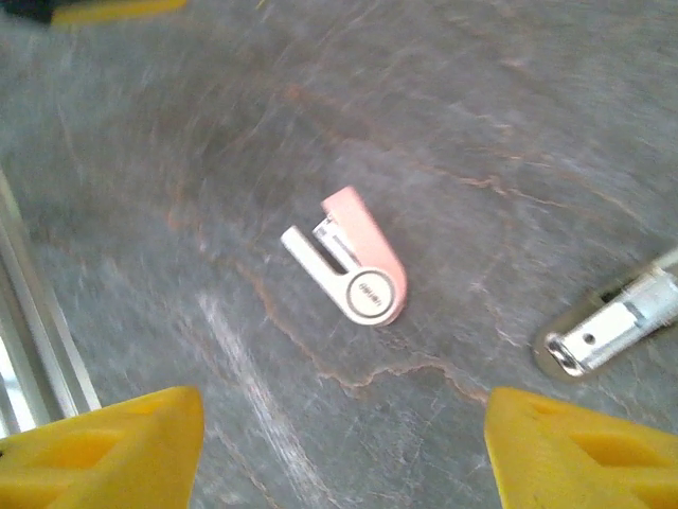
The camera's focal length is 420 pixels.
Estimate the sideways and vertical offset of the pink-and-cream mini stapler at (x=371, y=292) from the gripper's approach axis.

Right: 1.2 cm, down: 2.3 cm.

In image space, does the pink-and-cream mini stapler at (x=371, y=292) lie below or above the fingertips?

Above.

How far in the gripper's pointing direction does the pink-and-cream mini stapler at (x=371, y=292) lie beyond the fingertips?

About 8.7 cm.

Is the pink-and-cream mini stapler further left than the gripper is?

No

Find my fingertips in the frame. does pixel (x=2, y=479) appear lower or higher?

Lower.

